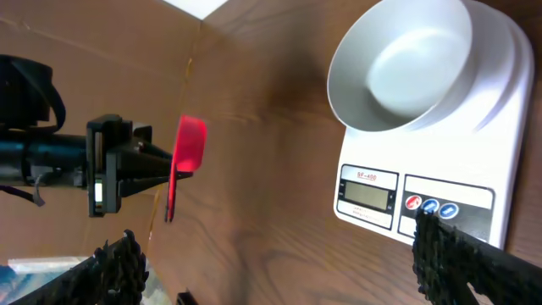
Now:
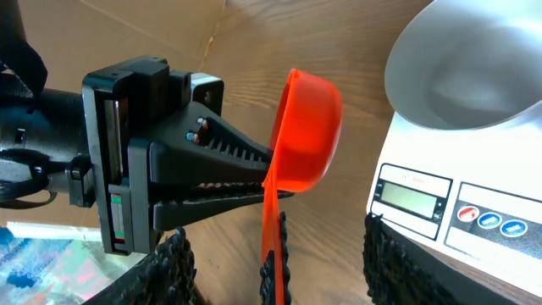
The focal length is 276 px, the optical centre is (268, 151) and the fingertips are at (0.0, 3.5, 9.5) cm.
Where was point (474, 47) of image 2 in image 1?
[397, 57]
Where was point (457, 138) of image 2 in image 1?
[398, 136]
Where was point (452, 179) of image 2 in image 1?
[398, 172]
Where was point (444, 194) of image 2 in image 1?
[393, 187]
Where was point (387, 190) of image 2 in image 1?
[348, 188]
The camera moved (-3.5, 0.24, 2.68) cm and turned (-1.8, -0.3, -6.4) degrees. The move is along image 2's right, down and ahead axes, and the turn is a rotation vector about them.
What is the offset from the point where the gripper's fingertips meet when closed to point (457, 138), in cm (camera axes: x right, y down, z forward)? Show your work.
In image 1: (398, 136)
Lens distortion: small
Without the rotation = (398, 136) rotated by (1.8, 0.3, 6.4) degrees = (401, 142)
Shift in x = 401 − 457 = -56 px
Pixels from centre = 401 − 268 = 133 px
Depth = (focal length × move right − pixels from centre × move ahead) / shift = (276 × (-3.5) − 133 × 2.68) / (-56) = (-966 − 356.44) / (-56) = -1322.44 / (-56) = 23.6 cm
Right of the camera ≈ 16.4 cm
Down from the camera ≈ -1.1 cm
From the fingertips = (right, down, depth) − fingertips = (16.4, -1.1, 23.6) − (0.0, 3.5, 9.5) = (16.4, -4.6, 14.1) cm
If I closed now, would that point be between the fingertips? no
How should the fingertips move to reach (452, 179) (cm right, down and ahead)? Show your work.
In image 1: (398, 172)
Lens distortion: small
Without the rotation = (398, 172) rotated by (1.8, 0.3, 6.4) degrees = (397, 178)
Shift in x = 397 − 452 = -55 px
Pixels from centre = 397 − 268 = 129 px
Depth = (focal length × move right − pixels from centre × move ahead) / shift = (276 × (-3.5) − 129 × 2.68) / (-55) = (-966 − 345.72) / (-55) = -1311.72 / (-55) = 23.8 cm
Right of the camera ≈ 16.1 cm
Down from the camera ≈ 2.4 cm
From the fingertips = (right, down, depth) − fingertips = (16.1, 2.4, 23.8) − (0.0, 3.5, 9.5) = (16.1, -1.1, 14.3) cm
If I closed now, would that point be between the fingertips? no
